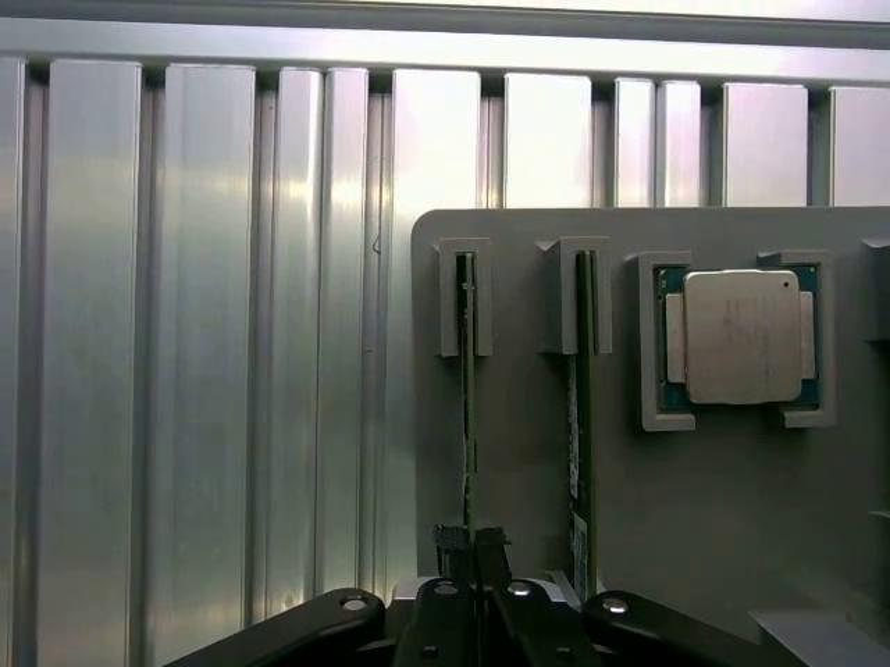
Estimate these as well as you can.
1. Set the gripper width for the square silver processor: how wide is it in centimetres?
3.8 centimetres
